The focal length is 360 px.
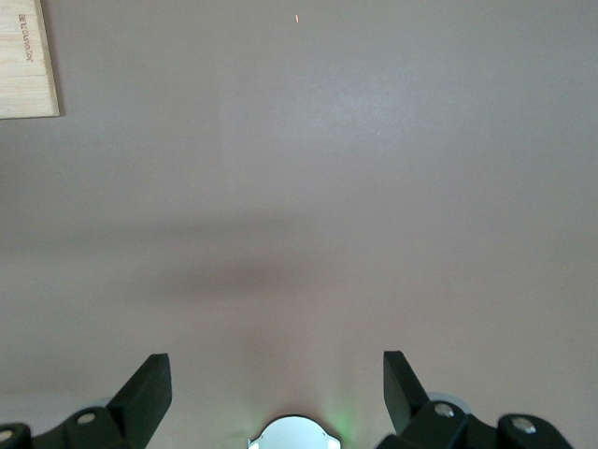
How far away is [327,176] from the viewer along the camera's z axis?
0.63 m

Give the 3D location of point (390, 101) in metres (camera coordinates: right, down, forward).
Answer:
(0.149, -0.209, 0.606)

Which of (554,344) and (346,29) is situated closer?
(346,29)

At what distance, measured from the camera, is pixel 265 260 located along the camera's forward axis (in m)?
0.67

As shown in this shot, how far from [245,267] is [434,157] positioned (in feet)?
1.27

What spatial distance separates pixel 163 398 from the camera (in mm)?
142

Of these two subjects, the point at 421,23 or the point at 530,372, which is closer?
the point at 421,23

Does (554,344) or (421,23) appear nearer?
(421,23)

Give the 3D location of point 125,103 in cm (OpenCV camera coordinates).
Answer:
(-30.0, -21.0, 61.4)

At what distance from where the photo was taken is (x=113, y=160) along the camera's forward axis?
63.3 centimetres

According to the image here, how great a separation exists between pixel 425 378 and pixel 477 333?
134mm

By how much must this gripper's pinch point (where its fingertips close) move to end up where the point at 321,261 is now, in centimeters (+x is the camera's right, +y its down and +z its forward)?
(4.8, 0.5, 49.9)

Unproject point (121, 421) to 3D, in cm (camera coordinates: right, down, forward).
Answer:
(-5.6, 6.1, 11.2)

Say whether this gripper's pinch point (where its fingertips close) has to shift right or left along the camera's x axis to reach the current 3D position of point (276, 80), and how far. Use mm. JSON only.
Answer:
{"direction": "left", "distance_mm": 31}

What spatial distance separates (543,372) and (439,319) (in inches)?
9.42

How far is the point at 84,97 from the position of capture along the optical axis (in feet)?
2.01

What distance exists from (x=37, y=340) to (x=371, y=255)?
26.39 inches

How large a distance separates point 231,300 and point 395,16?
1.858ft

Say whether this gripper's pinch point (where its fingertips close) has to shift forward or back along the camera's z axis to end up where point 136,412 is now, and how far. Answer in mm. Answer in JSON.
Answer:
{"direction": "back", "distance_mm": 45}

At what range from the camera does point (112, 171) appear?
0.64 meters

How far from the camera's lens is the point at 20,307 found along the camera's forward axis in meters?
0.69

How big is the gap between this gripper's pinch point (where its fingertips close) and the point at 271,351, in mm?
569

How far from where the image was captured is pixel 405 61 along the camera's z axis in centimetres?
59.3

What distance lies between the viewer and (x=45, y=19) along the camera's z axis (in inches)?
23.25

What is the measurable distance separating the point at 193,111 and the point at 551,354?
2.644ft
